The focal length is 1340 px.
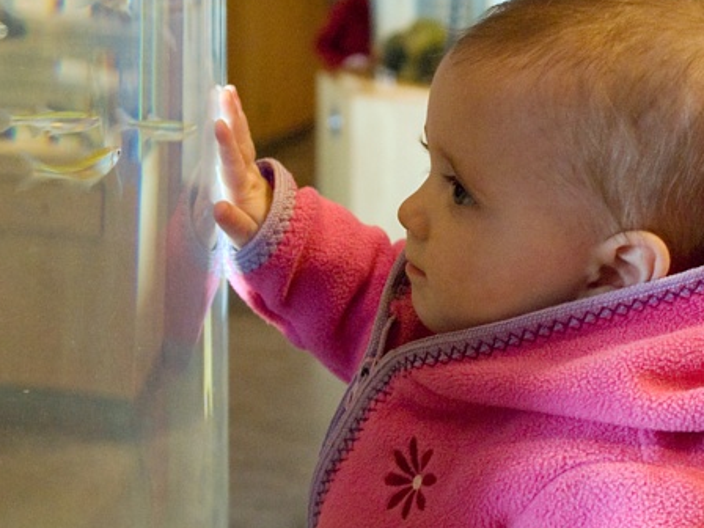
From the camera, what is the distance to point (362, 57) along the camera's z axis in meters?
3.45

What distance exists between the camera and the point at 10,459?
845mm

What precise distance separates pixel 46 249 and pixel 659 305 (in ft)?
1.24

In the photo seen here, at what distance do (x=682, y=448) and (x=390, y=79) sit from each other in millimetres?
2523

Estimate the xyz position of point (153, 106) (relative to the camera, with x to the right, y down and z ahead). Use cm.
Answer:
(-13, -10, 88)

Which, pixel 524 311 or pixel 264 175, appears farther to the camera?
pixel 264 175

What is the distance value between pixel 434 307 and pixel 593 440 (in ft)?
0.42

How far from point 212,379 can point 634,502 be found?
16.8 inches

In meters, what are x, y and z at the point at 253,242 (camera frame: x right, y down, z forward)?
(-0.06, -0.01, 0.87)

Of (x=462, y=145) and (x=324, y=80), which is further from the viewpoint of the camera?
(x=324, y=80)

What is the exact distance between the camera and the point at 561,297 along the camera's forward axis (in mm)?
752

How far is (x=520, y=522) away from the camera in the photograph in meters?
0.68

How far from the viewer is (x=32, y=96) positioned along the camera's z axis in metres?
0.82

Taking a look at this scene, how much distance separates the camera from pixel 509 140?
73 centimetres

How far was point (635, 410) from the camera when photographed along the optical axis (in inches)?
26.5

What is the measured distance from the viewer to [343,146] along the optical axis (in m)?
3.19

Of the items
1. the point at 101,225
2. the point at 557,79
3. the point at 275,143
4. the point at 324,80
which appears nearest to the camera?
the point at 557,79

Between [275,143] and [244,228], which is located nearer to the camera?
[244,228]

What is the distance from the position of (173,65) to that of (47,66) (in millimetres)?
94

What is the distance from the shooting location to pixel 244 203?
885 mm

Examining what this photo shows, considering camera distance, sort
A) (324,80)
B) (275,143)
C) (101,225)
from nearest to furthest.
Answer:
1. (101,225)
2. (324,80)
3. (275,143)

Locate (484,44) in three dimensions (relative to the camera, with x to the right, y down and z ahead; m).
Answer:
(0.07, -0.12, 0.75)

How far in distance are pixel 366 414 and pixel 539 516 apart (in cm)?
15
